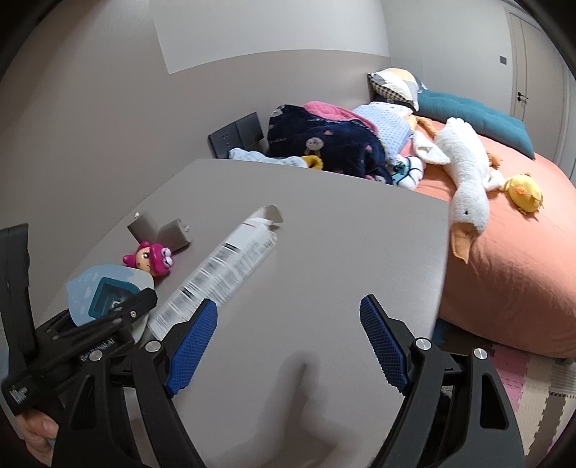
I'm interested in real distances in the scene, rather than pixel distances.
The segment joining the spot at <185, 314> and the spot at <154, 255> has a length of 82mm.
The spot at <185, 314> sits 152mm from the camera.
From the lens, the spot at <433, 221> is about 204mm away.
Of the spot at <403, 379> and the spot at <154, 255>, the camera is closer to the spot at <403, 379>.
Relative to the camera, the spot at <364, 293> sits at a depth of 169mm.
